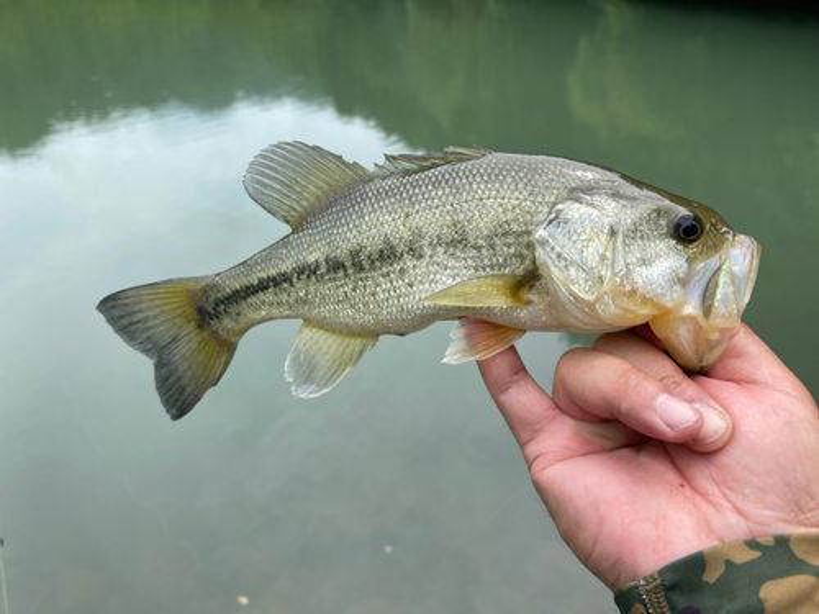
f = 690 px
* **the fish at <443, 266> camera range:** 9 in
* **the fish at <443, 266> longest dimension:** 8 in
